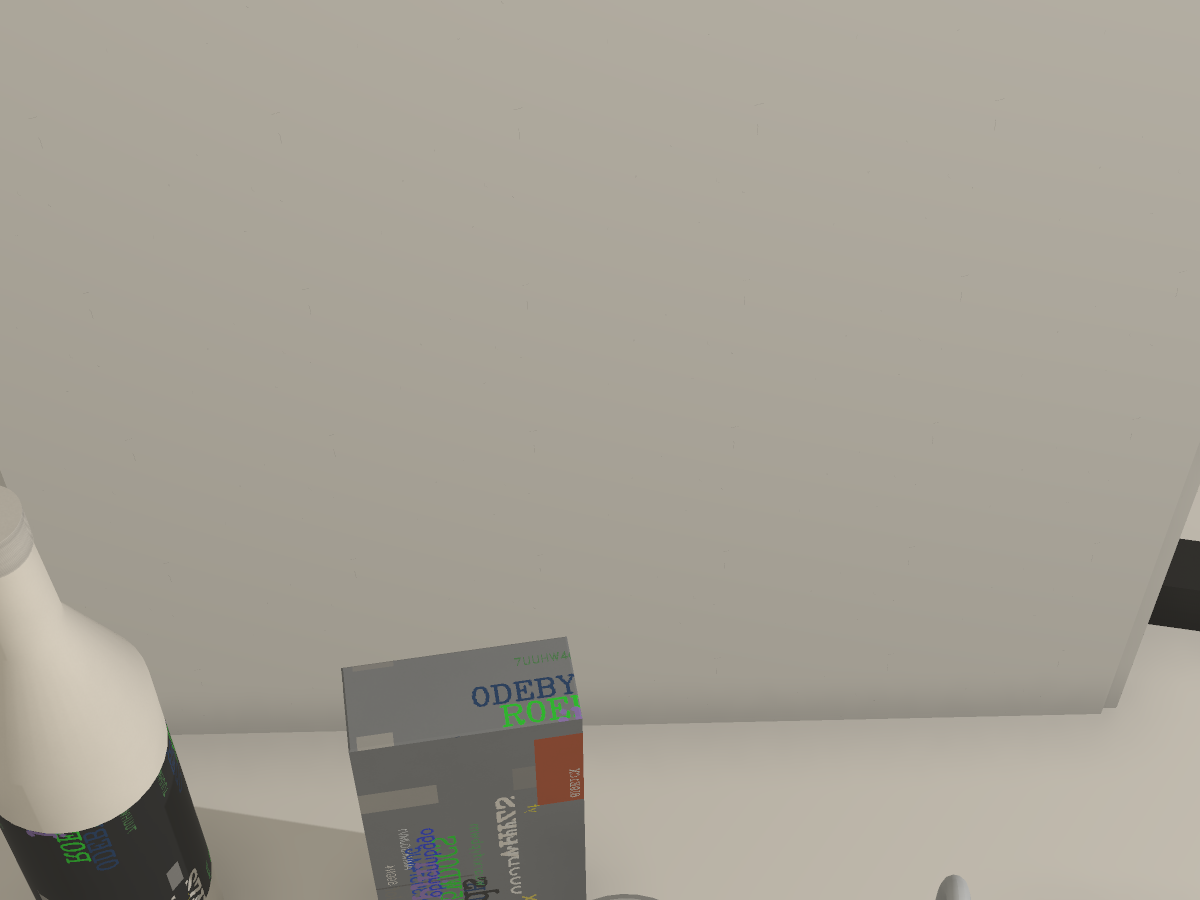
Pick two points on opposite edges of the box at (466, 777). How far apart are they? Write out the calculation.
True size ≈ 9.0 cm
Opposite edges: (356, 788), (583, 767)
Size in pixels = √((583 - 356)² + (788 - 767)²) = 228 px
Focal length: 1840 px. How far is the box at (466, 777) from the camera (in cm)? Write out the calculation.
Depth = focal length · true size / size in pixels = 1840 · 9.0 / 228 = 72.6 cm
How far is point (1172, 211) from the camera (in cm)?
68.1
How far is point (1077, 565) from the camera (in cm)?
84.3
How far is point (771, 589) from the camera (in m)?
0.851
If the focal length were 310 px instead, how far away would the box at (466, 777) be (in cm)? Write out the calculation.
Depth = focal length · true size / size in pixels = 310 · 9.0 / 228 = 12.2 cm
